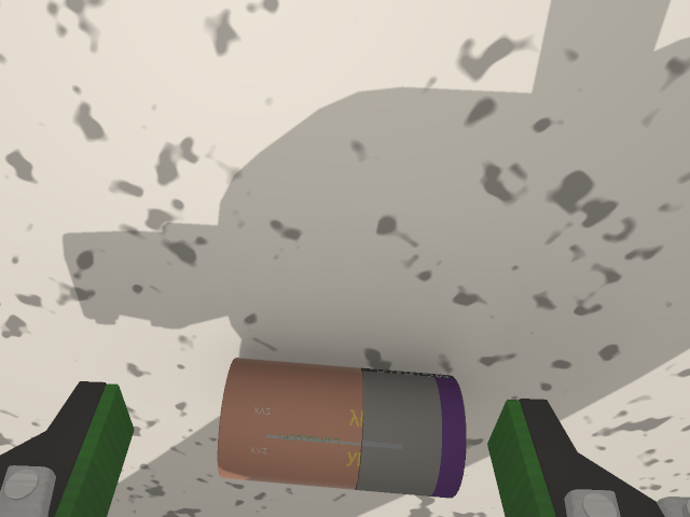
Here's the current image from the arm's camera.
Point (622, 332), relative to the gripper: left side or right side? right
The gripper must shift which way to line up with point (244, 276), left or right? left
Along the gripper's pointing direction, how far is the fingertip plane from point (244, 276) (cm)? approximately 2.4 centimetres
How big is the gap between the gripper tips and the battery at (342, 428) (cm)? approximately 1.0 centimetres
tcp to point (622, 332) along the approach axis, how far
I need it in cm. approximately 2.1 centimetres
